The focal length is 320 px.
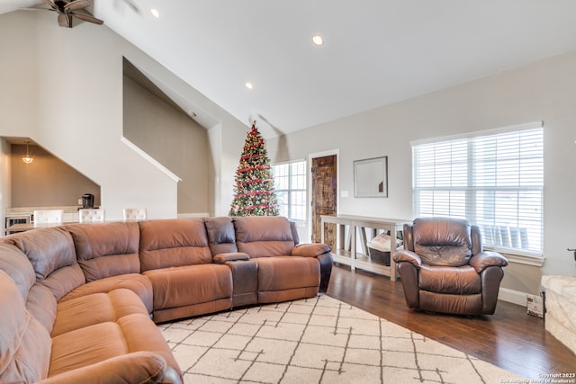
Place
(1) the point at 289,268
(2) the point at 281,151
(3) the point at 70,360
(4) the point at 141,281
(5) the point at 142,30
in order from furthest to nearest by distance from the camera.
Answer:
(2) the point at 281,151, (5) the point at 142,30, (1) the point at 289,268, (4) the point at 141,281, (3) the point at 70,360

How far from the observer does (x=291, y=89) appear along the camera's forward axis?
5812 mm

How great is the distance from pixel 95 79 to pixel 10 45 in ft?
5.12

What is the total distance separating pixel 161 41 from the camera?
20.6 ft

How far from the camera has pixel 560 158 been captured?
334cm

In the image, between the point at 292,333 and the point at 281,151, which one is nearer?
the point at 292,333

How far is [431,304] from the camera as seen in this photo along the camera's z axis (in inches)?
127

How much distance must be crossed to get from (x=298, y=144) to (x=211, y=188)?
303cm

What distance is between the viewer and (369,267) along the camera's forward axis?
4.99 meters

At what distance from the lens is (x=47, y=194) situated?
23.9 ft

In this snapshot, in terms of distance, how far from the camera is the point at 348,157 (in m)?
5.99

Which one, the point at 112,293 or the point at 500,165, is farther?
the point at 500,165

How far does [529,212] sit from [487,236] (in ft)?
1.84

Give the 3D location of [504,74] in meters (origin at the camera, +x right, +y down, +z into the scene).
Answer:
(2.58, -1.41, 3.78)

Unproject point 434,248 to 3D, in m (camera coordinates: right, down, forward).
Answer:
(1.78, 0.69, 3.86)

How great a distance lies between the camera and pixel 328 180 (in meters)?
6.46

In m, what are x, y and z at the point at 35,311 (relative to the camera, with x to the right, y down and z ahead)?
(-1.43, 0.68, 1.79)

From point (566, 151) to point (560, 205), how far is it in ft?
1.86

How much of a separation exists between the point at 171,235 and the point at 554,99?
4442 mm

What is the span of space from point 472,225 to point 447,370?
2.20 metres

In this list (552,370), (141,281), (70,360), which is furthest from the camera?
(141,281)

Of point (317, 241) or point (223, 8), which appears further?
point (317, 241)

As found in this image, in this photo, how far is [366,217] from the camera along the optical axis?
18.1 feet
